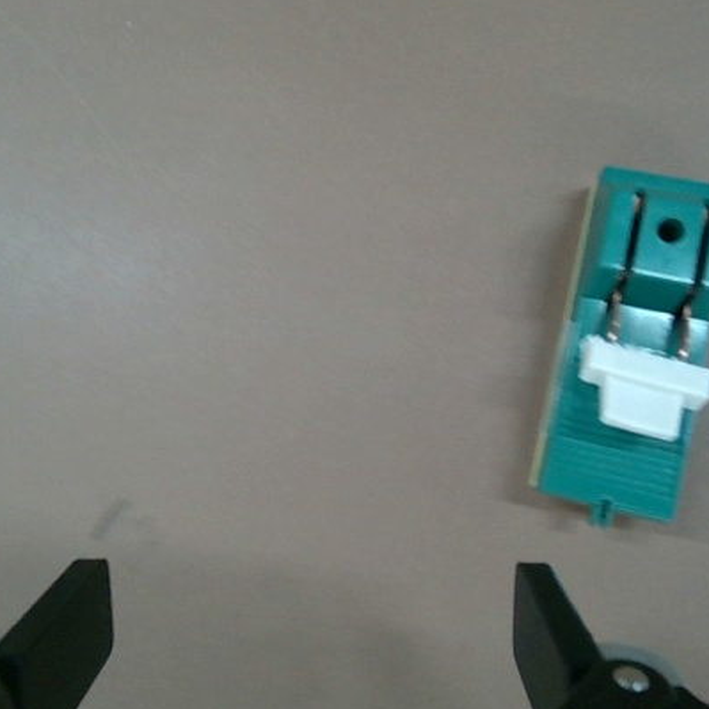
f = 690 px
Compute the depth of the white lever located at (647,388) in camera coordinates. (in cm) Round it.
Estimated at 21cm.
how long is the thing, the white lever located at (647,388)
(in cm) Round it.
I'd put the white lever located at (647,388) at 4cm.
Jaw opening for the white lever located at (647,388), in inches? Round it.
I'd say 1in.
